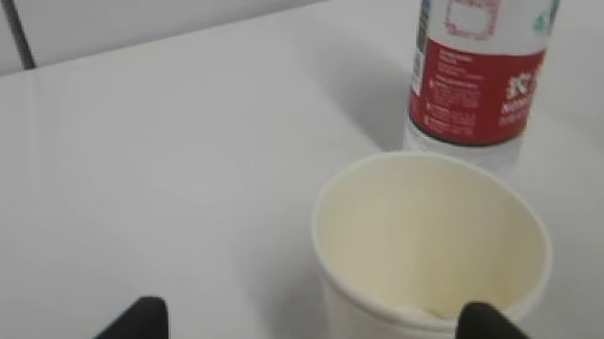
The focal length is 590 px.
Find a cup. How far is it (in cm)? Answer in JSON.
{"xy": [432, 263], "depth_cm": 22.9}
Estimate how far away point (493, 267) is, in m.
0.20
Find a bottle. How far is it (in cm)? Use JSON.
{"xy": [481, 72], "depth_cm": 27.0}
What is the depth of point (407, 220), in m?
0.22
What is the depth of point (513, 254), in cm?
19.2
